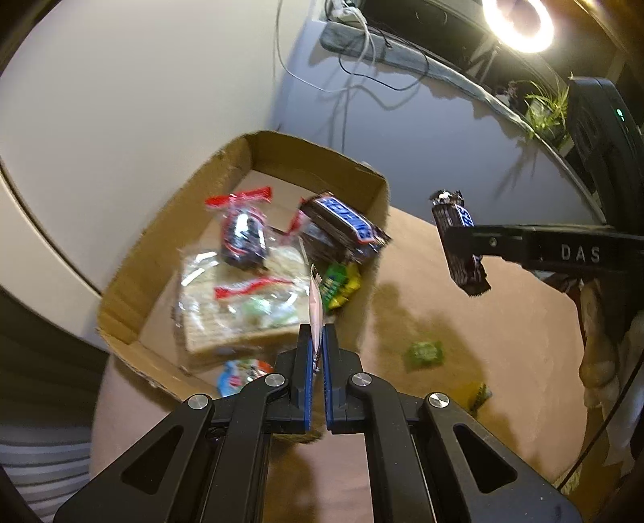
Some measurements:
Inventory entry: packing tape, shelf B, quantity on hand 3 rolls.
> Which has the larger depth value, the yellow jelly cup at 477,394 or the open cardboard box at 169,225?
the yellow jelly cup
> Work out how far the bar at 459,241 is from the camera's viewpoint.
about 0.14 m
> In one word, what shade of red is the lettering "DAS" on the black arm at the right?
White
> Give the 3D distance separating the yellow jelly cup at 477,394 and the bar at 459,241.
about 0.19 m
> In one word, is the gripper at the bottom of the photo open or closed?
Closed
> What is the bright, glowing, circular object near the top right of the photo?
It is a ring light.
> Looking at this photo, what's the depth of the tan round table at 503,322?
about 0.27 m
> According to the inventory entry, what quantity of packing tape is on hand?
3 rolls
